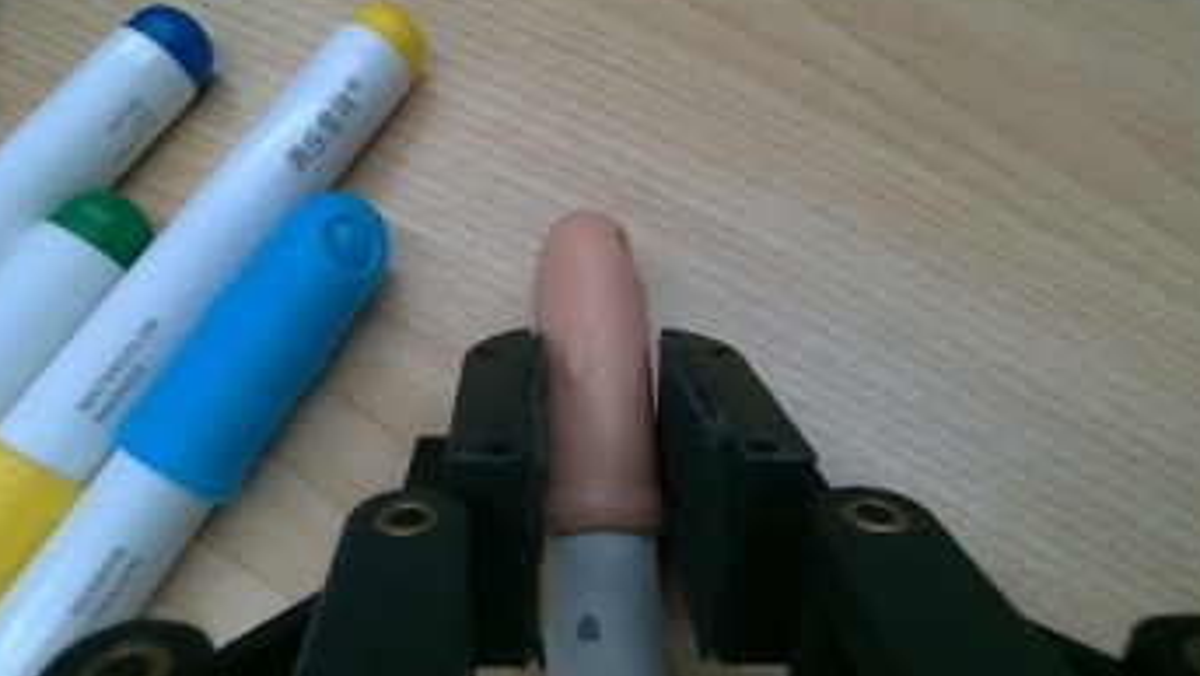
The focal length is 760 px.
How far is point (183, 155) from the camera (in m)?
0.133
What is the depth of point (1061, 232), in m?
0.128
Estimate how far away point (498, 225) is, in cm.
12.8
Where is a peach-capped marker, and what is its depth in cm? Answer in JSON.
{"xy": [603, 506], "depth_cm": 8.2}
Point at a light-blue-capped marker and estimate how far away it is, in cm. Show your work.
Pixel: (197, 429)
Opposite edges: (105, 464), (195, 531)
Size in pixels = √((195 − 105)² + (531 − 464)²) = 112 px
Real size ≈ 1.4 cm
Distance = focal length × real size ÷ size in pixels = 760 × 1.4 ÷ 112 = 9.5 cm
